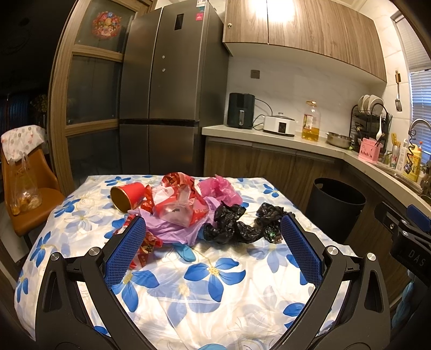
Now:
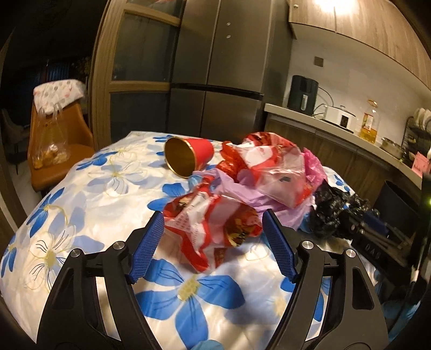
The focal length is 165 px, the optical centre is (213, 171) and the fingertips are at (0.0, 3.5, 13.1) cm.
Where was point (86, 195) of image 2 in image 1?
[67, 235]
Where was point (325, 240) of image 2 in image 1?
[229, 245]
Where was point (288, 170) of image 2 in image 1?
[180, 203]
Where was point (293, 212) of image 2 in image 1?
[190, 229]
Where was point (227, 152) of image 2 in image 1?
[148, 194]
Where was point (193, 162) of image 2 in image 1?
[128, 203]
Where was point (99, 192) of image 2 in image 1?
[74, 232]
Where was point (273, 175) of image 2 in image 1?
[169, 208]
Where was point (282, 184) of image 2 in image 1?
[176, 213]
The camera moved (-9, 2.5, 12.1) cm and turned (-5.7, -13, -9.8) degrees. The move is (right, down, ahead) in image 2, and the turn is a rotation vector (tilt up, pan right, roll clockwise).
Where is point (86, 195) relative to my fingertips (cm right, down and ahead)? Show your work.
Same point in image 1: (67, 235)
Lens distortion: too large to triangulate
Depth ~ 18.0 cm
Right of the camera ~ -18.2 cm
Down from the camera ~ 3.4 cm
From the fingertips = (right, down, depth) - fingertips = (-18.2, 3.4, 18.0) - (0.0, 3.5, 13.1) = (-18.2, -0.1, 4.9) cm
Would the fingertips close on that exact spot? no
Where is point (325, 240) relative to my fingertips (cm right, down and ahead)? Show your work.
Same point in image 1: (229, 245)
Lens distortion: too large to triangulate
Depth ~ 18.8 cm
Right of the camera ~ 16.8 cm
Down from the camera ~ 10.4 cm
From the fingertips = (right, down, depth) - fingertips = (16.8, 10.4, 18.8) - (0.0, 3.5, 13.1) = (16.8, 6.9, 5.7) cm
Would the fingertips close on that exact spot? no
